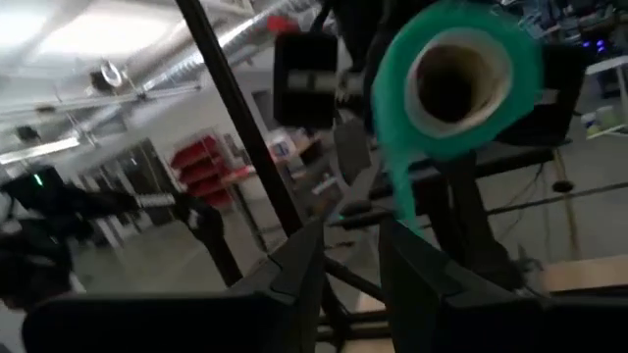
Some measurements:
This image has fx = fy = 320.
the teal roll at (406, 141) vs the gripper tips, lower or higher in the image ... Higher.
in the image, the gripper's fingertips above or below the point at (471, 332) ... Above.
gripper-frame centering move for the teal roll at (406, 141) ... 21 mm right, 29 mm up.
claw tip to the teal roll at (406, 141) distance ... 37 mm.
